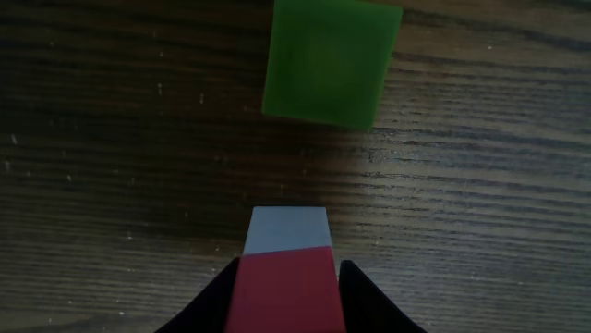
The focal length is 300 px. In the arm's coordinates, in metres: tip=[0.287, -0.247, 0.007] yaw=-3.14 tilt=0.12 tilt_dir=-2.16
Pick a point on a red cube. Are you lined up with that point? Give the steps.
Red cube: pixel (283, 296)
Spot straight below the gripper: (289, 245)
Offset right in the picture ≈ -0.001 m
Offset up in the picture ≈ 0.017 m (measured in the arm's xy plane; from this camera angle, the point appears below the landing spot)
Picture right, in the arm's axes = (cos(yaw), sin(yaw)) = (cos(-3.14), sin(-3.14)) = (-1.000, -0.002)
Picture up, in the arm's axes = (-sin(yaw), cos(yaw)) = (0.002, -1.000)
Move = offset right × picture right + offset up × picture up = -0.001 × (-1.000, -0.002) + 0.017 × (0.002, -1.000) = (0.001, -0.017) m
Target = tip + move = (0.287, -0.247) + (0.001, -0.017) = (0.288, -0.264) m
Distance to move = √(0.001² + (-0.017)²) = 0.017 m
Lined up (within 0.02 m)? 0.017 < 0.02, so yes
